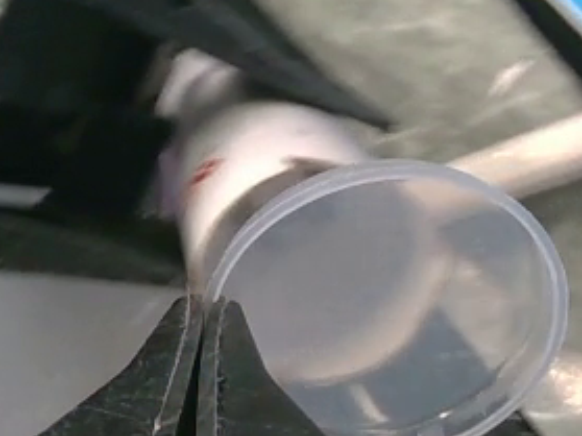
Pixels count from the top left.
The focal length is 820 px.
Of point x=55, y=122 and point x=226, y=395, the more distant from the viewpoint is point x=55, y=122.
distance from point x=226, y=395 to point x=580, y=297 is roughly 354 mm
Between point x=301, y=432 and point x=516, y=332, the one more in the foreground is point x=301, y=432.
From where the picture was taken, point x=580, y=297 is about 416 mm away.
